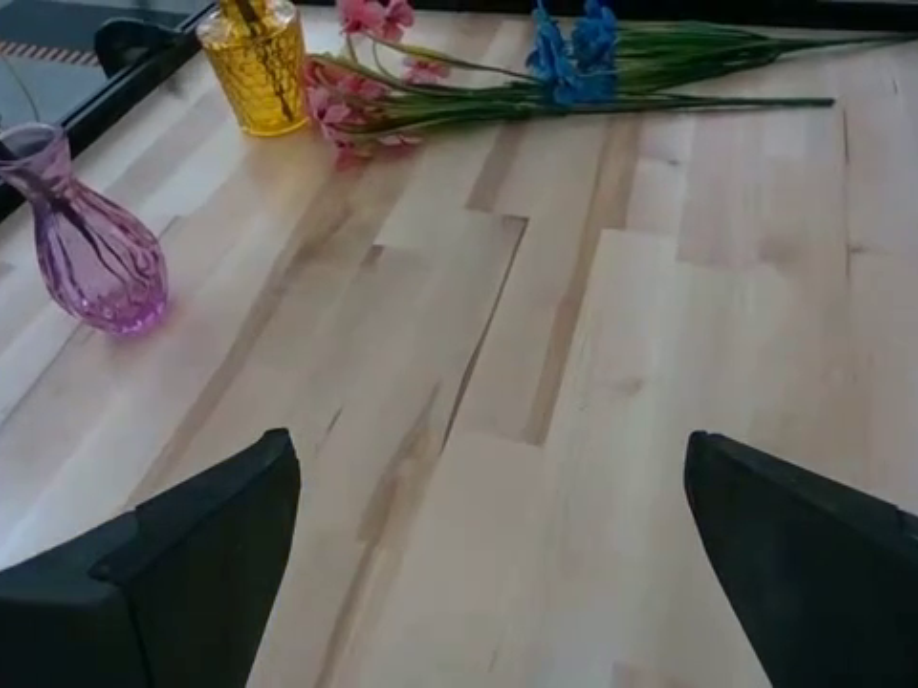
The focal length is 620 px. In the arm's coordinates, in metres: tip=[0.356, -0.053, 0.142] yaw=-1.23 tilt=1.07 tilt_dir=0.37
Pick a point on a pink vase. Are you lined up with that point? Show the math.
Pink vase: pixel (100, 251)
Where the gripper would land if lowered vertically: (493, 677)
Offset right in the image ≈ -0.188 m
Offset up in the image ≈ 0.185 m
Image right, in the arm's axes = (cos(yaw), sin(yaw)) = (cos(-1.23), sin(-1.23)) = (0.334, -0.942)
Image up, in the arm's axes = (-sin(yaw), cos(yaw)) = (0.942, 0.334)
Move = offset right * image right + offset up * image up = -0.188 * (0.334, -0.942) + 0.185 * (0.942, 0.334) = (0.111, 0.239) m
Goal = tip + move = (0.356, -0.053) + (0.111, 0.239) = (0.467, 0.186) m
Distance to move = sqrt(0.111^2 + 0.239^2) = 0.264 m
Lined up (within 0.02 m)? 0.264 >= 0.02, so no
